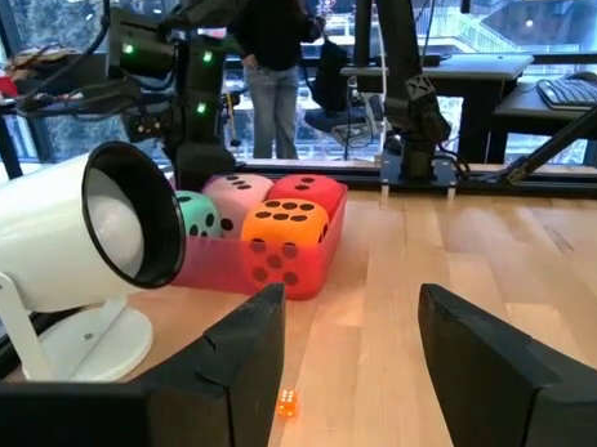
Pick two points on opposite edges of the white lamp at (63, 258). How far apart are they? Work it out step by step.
Actual size ~ 17.6 cm
Endpoints: (18, 178), (128, 371)
Size in the image = sqrt((128 - 18)**2 + (371 - 178)**2) = 222 px
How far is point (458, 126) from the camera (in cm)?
116.9
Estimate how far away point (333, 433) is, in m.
0.297
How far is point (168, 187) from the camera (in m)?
0.362
